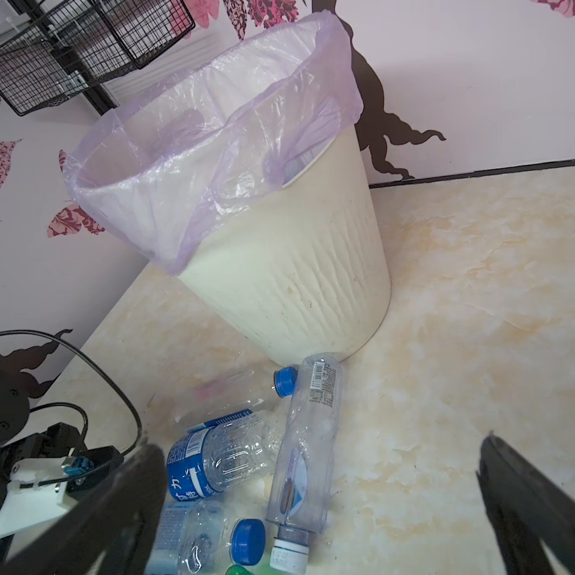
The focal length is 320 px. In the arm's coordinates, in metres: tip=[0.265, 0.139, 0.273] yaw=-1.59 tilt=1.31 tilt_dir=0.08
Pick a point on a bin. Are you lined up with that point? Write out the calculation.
Bin: pixel (288, 278)
Going straight down, the gripper lands at: (438, 573)
Offset right in the image ≈ -0.062 m
Offset up in the image ≈ 0.178 m
Image right, in the arm's axes = (cos(yaw), sin(yaw)) = (cos(-1.59), sin(-1.59)) = (-0.019, -1.000)
Image up, in the arm's axes = (-sin(yaw), cos(yaw)) = (1.000, -0.019)
Move = offset right * image right + offset up * image up = -0.062 * (-0.019, -1.000) + 0.178 * (1.000, -0.019) = (0.179, 0.059) m
Goal = tip + move = (0.265, 0.139) + (0.179, 0.059) = (0.444, 0.198) m
Length of the move = sqrt(0.179^2 + 0.059^2) = 0.188 m
Lined up (within 0.02 m)? 0.188 >= 0.02, so no
